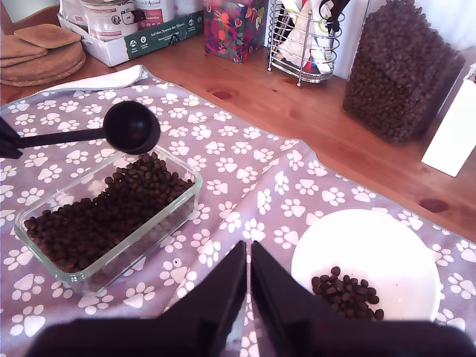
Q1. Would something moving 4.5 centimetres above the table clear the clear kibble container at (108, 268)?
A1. No.

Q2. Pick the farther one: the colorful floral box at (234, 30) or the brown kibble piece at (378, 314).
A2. That's the colorful floral box.

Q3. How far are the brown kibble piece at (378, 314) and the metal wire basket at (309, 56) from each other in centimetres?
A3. It's about 48.7 centimetres.

